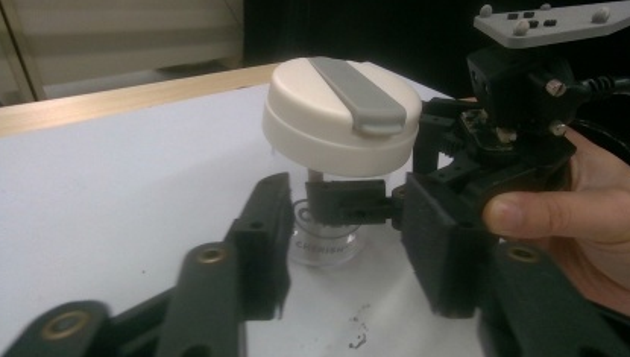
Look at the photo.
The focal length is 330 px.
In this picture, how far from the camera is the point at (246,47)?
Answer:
I'd say 1606 millimetres.
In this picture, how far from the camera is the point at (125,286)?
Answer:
I'd say 185 millimetres.
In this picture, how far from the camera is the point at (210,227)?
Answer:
I'd say 229 millimetres.
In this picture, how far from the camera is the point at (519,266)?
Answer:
I'd say 64 millimetres.
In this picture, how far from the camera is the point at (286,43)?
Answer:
I'd say 1398 millimetres.
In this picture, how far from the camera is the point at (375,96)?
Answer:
I'd say 154 millimetres.
